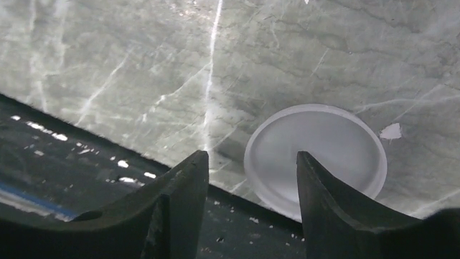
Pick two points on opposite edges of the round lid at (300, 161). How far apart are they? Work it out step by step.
Physical span ~ 6.8 cm
Edges: (248, 178), (377, 138)
Span in pixels = sqrt((377 - 248)**2 + (178 - 138)**2) = 135 px
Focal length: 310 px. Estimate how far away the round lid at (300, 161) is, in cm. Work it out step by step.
Distance from the camera = focal length * physical span / span in pixels = 310 * 6.8 / 135 = 15.6 cm
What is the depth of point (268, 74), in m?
0.14
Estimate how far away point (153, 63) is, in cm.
14.2
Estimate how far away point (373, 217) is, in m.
0.07
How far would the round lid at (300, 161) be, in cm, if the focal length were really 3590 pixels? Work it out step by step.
Distance from the camera = focal length * physical span / span in pixels = 3590 * 6.8 / 135 = 180.8 cm
